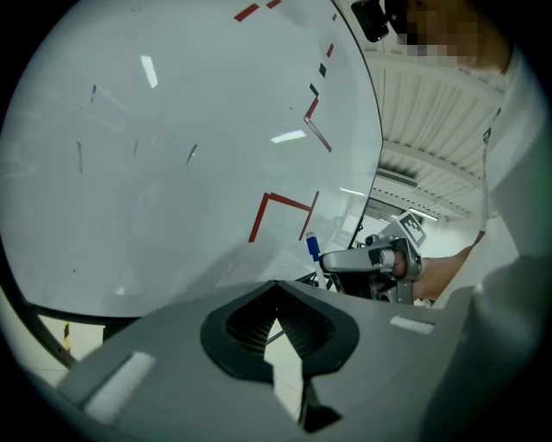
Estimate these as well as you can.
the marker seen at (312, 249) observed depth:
17.7 centimeters
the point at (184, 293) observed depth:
15.0 centimeters
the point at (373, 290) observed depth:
15.4 centimeters
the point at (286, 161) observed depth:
19.2 centimeters
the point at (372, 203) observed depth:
382.8 centimeters
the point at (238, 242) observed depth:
18.7 centimeters
